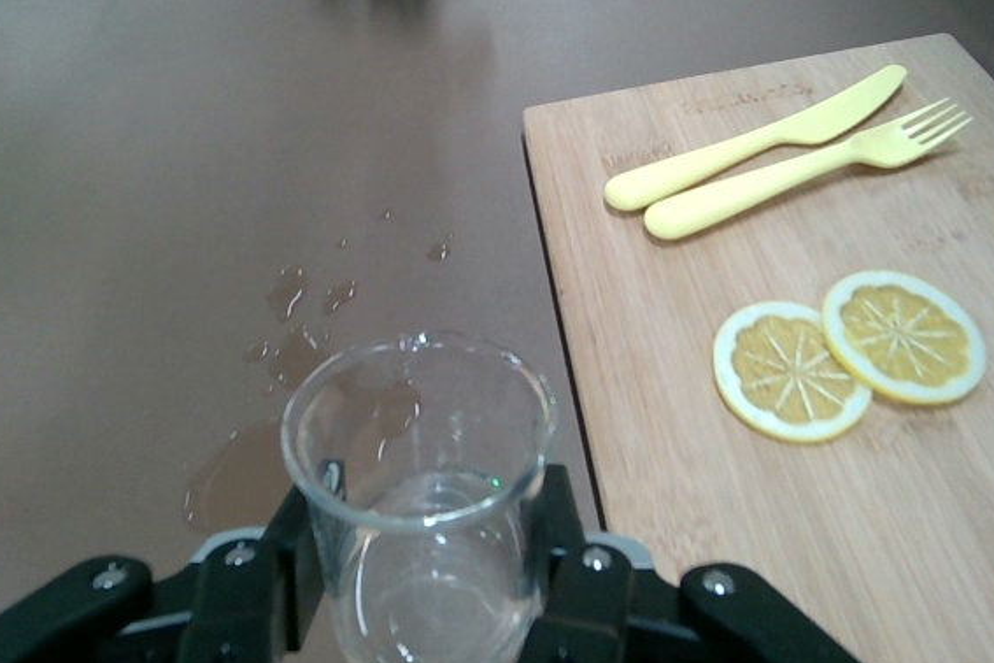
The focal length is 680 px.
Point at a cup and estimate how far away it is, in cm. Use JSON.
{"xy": [416, 435], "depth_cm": 17.6}
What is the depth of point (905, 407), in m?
0.25
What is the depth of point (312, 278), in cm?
34.8
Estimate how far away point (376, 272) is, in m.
0.34
